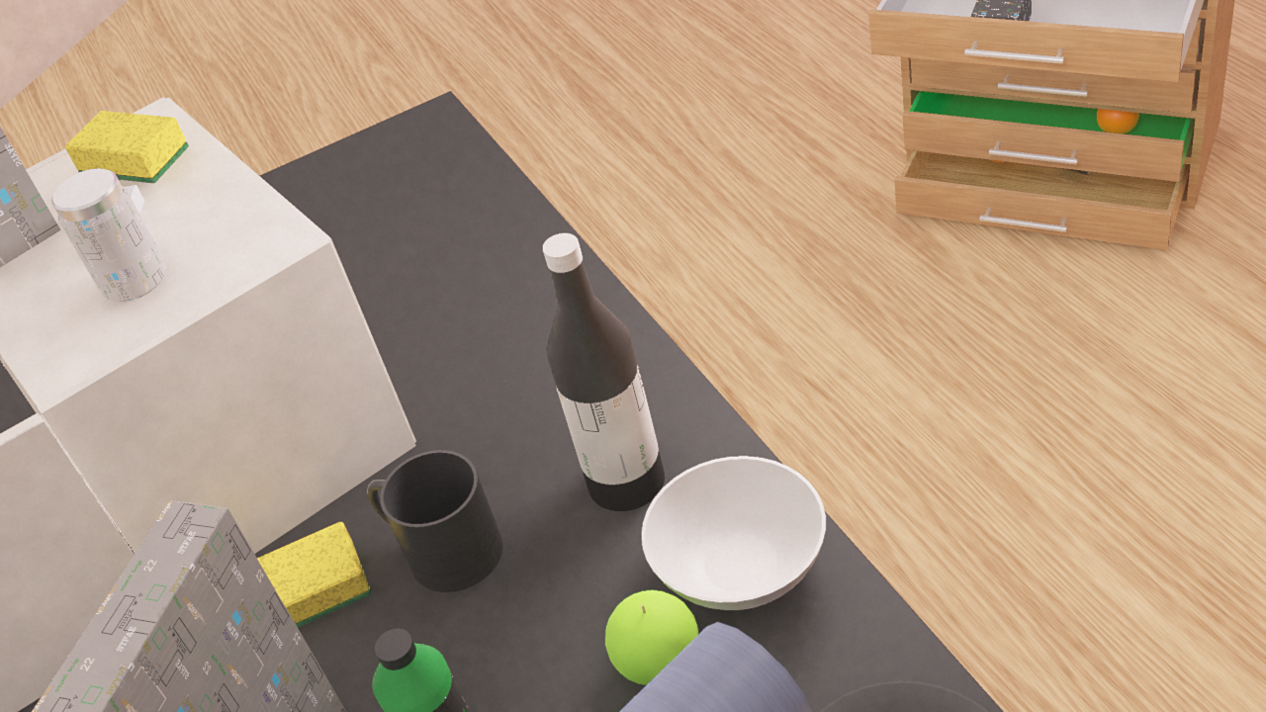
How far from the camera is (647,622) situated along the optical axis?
1185mm

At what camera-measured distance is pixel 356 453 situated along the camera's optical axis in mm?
1439

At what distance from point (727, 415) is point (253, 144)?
7.834 ft

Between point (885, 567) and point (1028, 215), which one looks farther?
point (1028, 215)

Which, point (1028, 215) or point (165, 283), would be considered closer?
point (165, 283)

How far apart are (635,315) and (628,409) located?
0.294 metres

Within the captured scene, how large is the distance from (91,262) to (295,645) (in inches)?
15.03

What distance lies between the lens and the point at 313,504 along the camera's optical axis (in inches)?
56.50

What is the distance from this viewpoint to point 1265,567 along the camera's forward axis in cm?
215.8

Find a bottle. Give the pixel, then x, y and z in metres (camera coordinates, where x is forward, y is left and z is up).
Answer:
[599, 388], at (1.256, 0.029, -0.028)

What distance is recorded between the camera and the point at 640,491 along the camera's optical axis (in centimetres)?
135.7

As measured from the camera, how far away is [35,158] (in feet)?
11.995

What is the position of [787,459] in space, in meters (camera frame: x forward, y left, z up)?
(2.481, -0.267, -0.178)

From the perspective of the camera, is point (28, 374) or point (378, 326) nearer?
point (28, 374)

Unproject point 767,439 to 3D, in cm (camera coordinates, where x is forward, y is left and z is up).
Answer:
(252.2, -23.5, -14.7)

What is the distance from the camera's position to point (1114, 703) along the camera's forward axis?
2043mm

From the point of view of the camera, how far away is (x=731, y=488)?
1.329 metres

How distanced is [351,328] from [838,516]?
121.4 cm

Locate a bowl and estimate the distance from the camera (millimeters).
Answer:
(734, 532), 1323 millimeters
